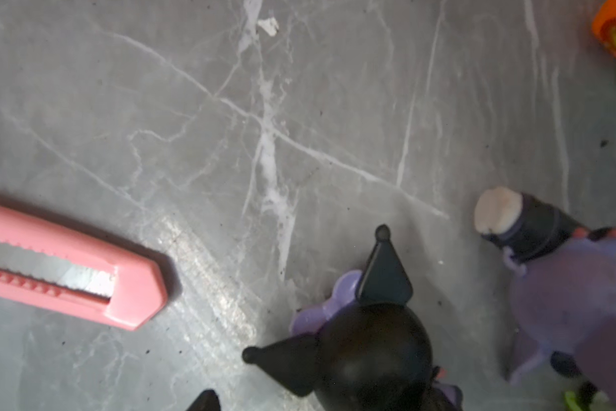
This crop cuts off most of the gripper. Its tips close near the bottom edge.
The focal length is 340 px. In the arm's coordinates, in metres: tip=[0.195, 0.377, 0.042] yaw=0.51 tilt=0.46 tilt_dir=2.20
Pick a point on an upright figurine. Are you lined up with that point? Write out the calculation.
Upright figurine: pixel (374, 370)
Where the gripper would land: (316, 396)
Offset right in the picture ≈ 0.017 m
Offset up in the picture ≈ 0.010 m
Picture right, in the arm's axes = (cos(yaw), sin(yaw)) = (cos(0.51), sin(0.51)) = (0.873, 0.488)
Picture up, in the arm's axes = (-sin(yaw), cos(yaw)) = (-0.488, 0.873)
Move = offset right * picture right + offset up * picture up = 0.017 * (0.873, 0.488) + 0.010 * (-0.488, 0.873) = (0.010, 0.017) m
Goal = tip + move = (0.195, 0.377) + (0.010, 0.017) = (0.205, 0.394) m
Distance to move = sqrt(0.010^2 + 0.017^2) = 0.01972 m
Lined up (within 0.02 m)? 0.01972 < 0.02, so yes
